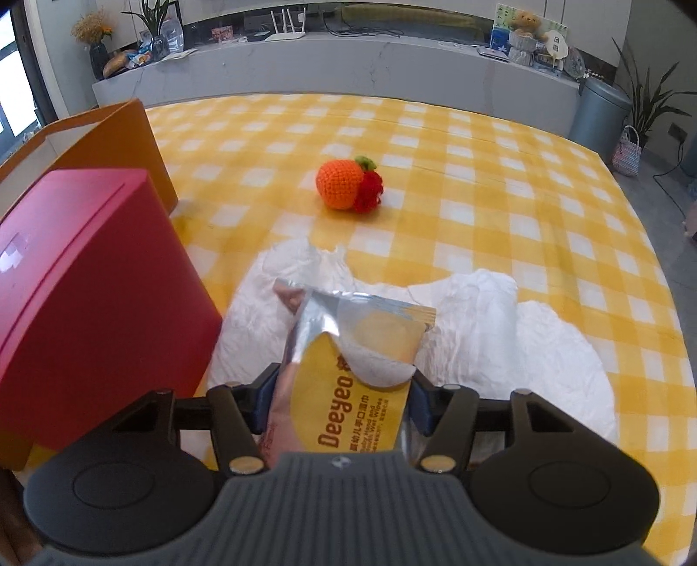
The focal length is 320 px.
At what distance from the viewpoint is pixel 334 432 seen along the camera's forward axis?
0.351 ft

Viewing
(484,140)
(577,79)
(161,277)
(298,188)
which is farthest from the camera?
(577,79)

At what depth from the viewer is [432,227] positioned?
0.239m

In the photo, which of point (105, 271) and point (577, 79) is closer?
point (105, 271)

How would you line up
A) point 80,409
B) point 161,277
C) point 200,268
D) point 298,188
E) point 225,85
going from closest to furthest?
point 80,409
point 161,277
point 200,268
point 298,188
point 225,85

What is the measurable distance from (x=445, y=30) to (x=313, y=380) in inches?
70.06

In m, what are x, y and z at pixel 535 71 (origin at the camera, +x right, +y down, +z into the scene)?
(0.858, -0.998, 1.010)

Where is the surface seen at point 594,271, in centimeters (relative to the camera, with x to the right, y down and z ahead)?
(20.6, -1.8, 20.9)

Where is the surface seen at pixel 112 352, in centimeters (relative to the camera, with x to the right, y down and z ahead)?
(-9.0, 2.3, 10.2)

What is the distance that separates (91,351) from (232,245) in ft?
0.499

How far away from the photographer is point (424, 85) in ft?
4.087

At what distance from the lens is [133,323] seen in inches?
4.43

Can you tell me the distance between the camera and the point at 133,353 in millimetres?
114

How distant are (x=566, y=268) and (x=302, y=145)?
10.81 inches

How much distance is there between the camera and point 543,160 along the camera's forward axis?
0.305 metres

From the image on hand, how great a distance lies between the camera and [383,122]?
13.69 inches

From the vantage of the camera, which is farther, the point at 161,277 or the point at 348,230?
the point at 348,230

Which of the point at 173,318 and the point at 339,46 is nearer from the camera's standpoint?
the point at 173,318

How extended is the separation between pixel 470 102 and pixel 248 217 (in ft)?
4.771

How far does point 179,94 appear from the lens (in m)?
1.534

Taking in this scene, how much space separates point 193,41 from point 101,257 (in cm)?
228.1

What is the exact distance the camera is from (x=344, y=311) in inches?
4.95

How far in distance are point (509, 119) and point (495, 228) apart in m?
1.424
